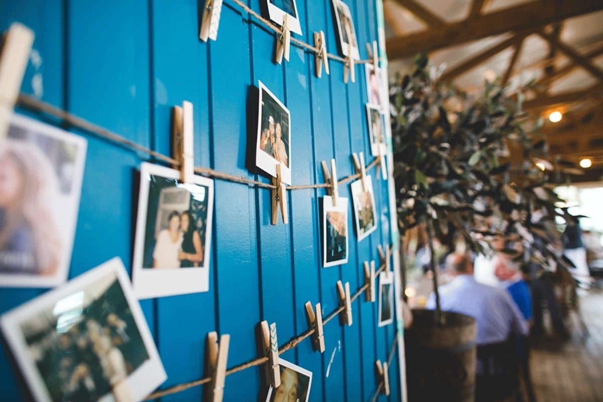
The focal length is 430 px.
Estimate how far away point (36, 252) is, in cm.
28.3
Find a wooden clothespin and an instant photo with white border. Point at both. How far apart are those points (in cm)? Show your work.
Wooden clothespin: pixel (183, 140), depth ≈ 37.6 cm
Instant photo with white border: pixel (171, 274), depth ≈ 36.8 cm
Difference in the image plane ≈ 11.5 cm
Depth difference = 37.6 - 36.8 = 0.8 cm
Distance = √(difference in the image plane² + depth difference²) = √(11.5² + 0.8²) = 11.5 cm
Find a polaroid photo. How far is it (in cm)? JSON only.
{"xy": [172, 233], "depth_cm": 36.8}
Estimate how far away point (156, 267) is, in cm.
35.6
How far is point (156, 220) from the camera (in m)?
0.356
